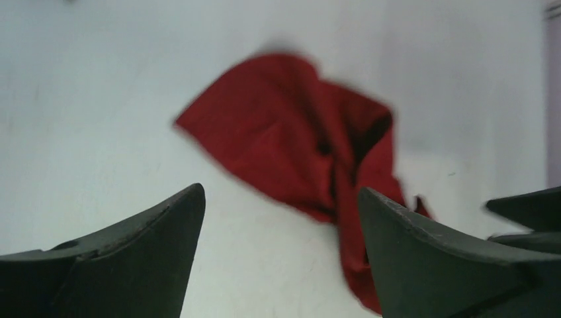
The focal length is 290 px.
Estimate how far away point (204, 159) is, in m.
0.284
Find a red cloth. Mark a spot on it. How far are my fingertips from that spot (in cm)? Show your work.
Where the fingertips would meet: at (278, 194), depth: about 14.9 cm
Red cloth: at (295, 132), depth: about 29.5 cm
Ahead = object depth - fingertip depth = 29.5 - 14.9 = 14.6 cm
Right of the fingertips: about 1.6 cm
Down from the fingertips: about -4.6 cm
Straight-line distance = sqrt(ahead^2 + right^2 + down^2) = sqrt(14.6^2 + 1.6^2 + (-4.6)^2) = 15.4 cm
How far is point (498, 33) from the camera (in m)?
0.573
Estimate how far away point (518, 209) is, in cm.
29.8
